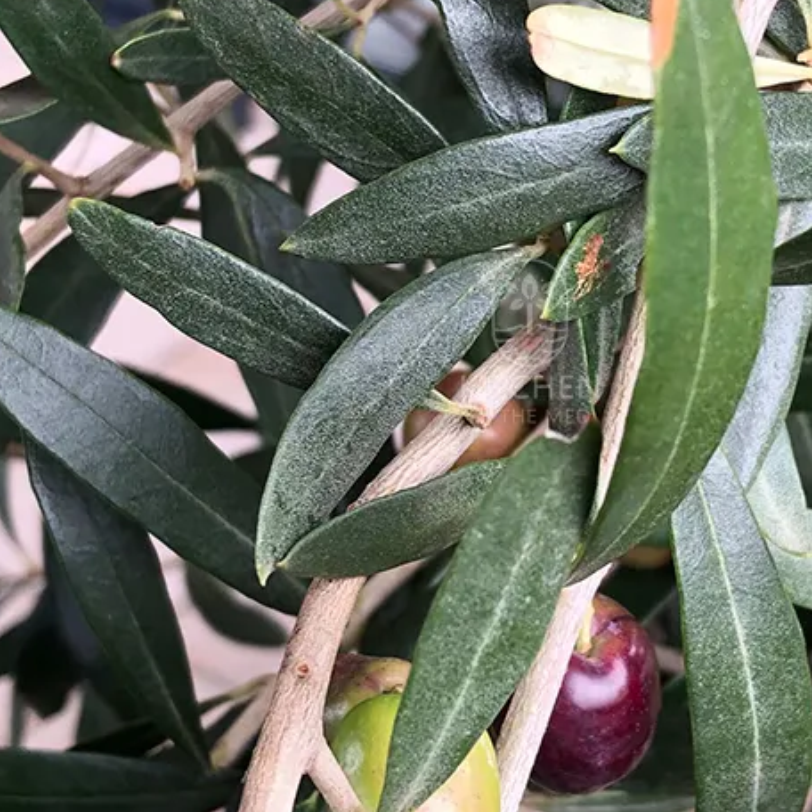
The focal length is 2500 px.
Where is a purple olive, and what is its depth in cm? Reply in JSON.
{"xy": [602, 706], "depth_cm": 24.8}
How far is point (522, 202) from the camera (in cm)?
21.4
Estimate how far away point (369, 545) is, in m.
0.210
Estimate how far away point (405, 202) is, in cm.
21.7
